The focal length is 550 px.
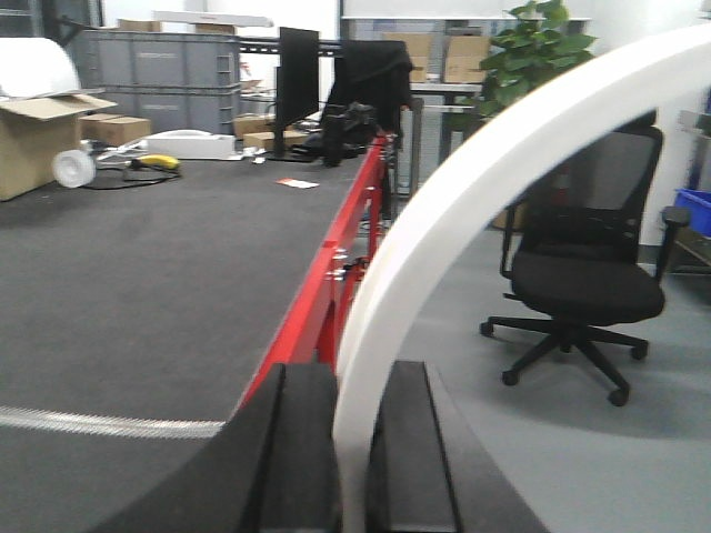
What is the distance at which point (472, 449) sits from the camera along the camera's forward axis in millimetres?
86

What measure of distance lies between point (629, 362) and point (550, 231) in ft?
1.972

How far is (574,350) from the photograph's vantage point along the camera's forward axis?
2.289 m

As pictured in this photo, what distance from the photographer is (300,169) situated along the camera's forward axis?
1933mm

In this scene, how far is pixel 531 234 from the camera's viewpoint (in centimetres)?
226.0

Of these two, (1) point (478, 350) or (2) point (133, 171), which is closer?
(2) point (133, 171)

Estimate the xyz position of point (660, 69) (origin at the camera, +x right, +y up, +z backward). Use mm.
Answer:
(43, 24, -76)

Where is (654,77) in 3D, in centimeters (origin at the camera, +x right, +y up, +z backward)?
(4.3, 2.3, -7.7)

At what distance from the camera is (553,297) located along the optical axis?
6.038ft

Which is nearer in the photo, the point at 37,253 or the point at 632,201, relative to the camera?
the point at 37,253

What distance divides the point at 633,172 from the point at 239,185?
150.4 centimetres

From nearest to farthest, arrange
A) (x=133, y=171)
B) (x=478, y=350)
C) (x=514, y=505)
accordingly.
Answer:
1. (x=514, y=505)
2. (x=133, y=171)
3. (x=478, y=350)

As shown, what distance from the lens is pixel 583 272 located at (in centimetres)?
204.0

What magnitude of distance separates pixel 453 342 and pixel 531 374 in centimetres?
34.3

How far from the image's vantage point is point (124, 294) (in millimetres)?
939

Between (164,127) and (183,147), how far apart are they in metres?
0.512

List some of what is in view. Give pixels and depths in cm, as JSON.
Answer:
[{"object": "white curved pipe", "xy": [468, 167], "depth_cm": 8.6}]

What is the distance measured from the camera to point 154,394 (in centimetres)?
66.7
